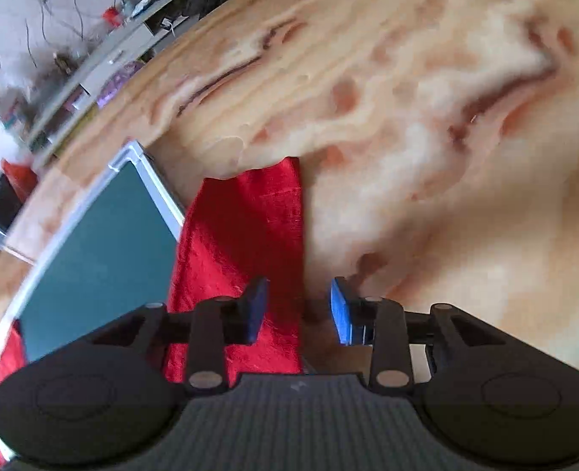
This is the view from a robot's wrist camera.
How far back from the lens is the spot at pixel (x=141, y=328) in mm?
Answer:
75 mm
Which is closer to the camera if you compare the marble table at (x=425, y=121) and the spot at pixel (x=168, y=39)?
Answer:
The marble table at (x=425, y=121)
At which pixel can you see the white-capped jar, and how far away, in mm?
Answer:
White-capped jar not visible
